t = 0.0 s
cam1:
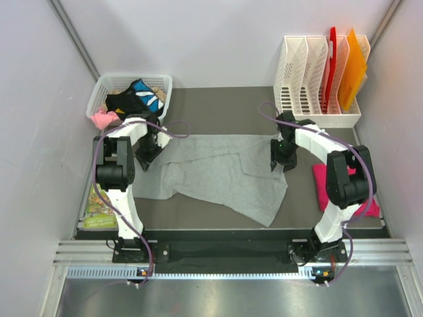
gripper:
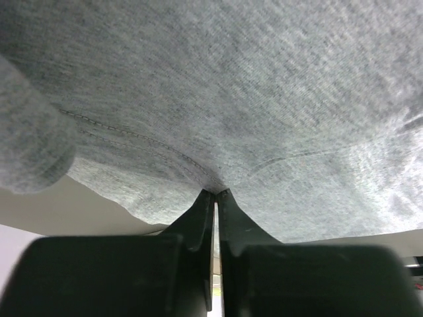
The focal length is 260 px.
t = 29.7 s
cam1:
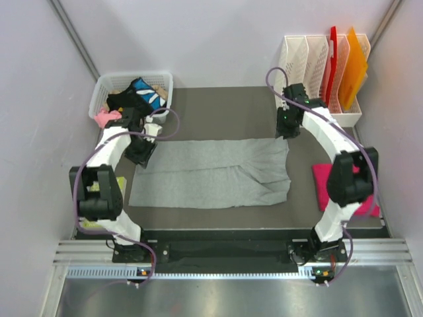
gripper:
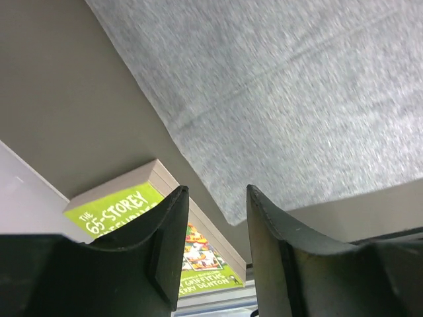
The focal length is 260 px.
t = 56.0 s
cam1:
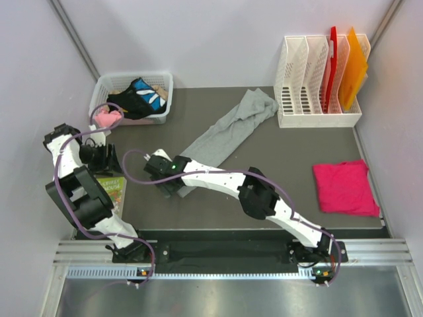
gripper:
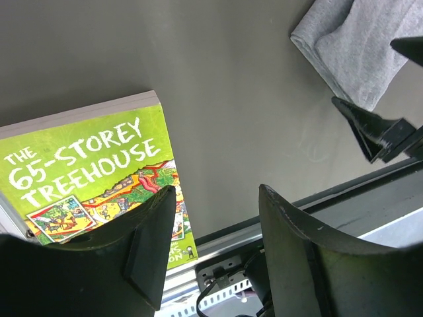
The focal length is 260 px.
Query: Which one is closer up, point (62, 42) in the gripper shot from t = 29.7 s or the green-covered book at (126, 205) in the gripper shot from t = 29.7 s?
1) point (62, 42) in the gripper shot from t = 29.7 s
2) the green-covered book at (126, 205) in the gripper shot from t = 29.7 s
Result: 1
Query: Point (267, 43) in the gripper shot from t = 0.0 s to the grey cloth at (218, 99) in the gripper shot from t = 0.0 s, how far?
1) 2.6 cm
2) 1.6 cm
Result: 1
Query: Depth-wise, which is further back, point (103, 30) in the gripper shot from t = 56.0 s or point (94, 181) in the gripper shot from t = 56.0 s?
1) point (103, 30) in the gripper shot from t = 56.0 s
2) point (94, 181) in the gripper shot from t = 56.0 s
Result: 2
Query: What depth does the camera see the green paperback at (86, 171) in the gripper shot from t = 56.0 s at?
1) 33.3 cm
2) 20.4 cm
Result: 2
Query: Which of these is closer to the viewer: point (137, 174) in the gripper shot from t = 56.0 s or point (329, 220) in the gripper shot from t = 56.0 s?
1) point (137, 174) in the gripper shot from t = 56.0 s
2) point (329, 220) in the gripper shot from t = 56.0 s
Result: 1
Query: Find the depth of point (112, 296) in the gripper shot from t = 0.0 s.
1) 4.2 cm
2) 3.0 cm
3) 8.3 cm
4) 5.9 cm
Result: 2
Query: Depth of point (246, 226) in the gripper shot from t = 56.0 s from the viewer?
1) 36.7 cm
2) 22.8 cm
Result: 1
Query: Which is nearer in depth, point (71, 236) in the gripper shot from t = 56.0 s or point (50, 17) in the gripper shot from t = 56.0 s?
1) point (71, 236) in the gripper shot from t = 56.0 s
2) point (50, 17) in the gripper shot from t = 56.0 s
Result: 2
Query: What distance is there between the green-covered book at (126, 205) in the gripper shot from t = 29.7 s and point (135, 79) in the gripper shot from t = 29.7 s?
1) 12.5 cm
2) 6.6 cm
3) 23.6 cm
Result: 1
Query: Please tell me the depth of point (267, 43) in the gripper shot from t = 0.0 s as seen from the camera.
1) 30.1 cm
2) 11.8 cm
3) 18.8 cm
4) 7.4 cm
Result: 4
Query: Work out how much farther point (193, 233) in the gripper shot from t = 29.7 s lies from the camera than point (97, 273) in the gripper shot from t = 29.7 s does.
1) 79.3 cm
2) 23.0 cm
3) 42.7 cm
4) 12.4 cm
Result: 2
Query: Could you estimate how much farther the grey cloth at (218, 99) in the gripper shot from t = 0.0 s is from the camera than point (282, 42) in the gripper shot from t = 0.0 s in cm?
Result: 2.0 cm
